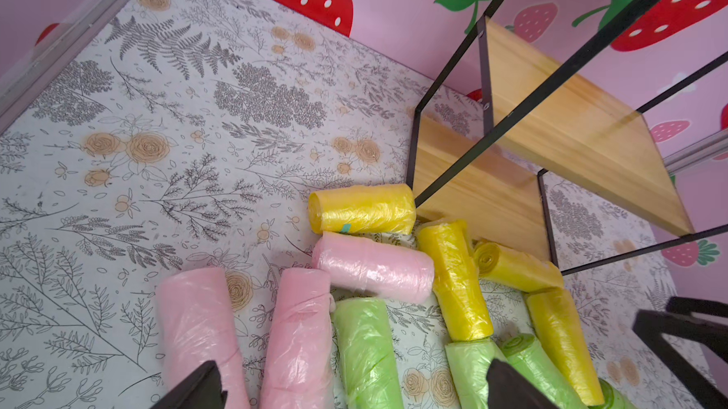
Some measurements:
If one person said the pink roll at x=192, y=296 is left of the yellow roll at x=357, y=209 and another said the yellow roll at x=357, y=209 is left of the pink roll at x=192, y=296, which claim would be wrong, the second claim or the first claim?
The second claim.

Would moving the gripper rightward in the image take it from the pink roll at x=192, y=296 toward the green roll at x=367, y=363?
Yes.

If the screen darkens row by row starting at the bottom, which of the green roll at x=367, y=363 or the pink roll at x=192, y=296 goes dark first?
The green roll.

